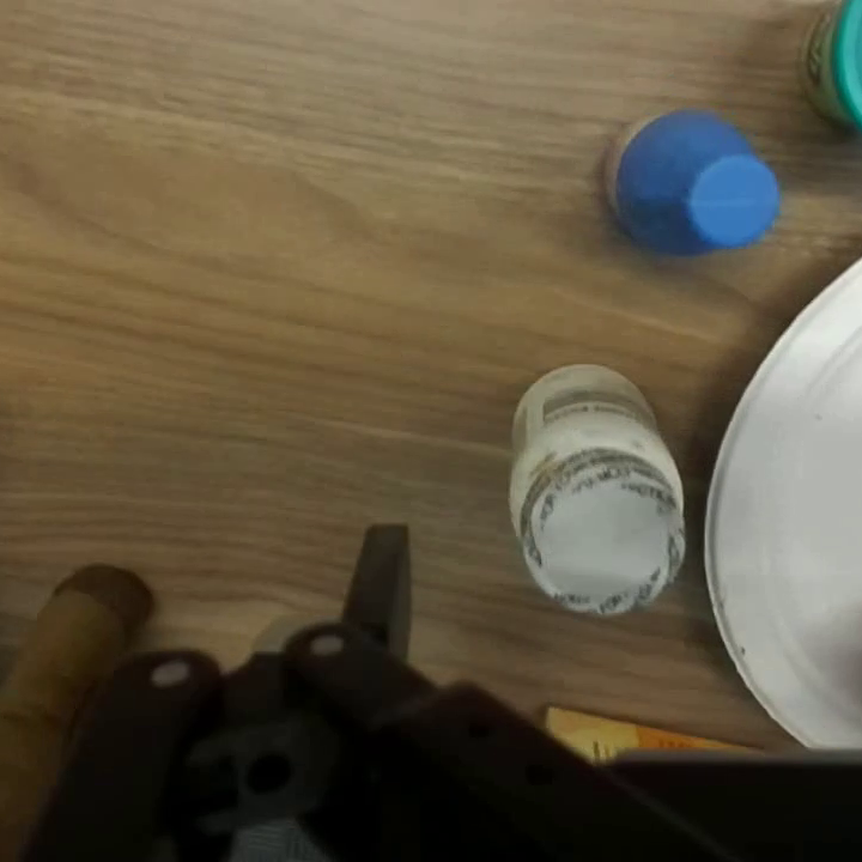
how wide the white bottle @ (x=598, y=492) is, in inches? It measures about 1.7 inches.
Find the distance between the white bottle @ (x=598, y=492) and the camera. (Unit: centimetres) 20.7 centimetres, roughly.
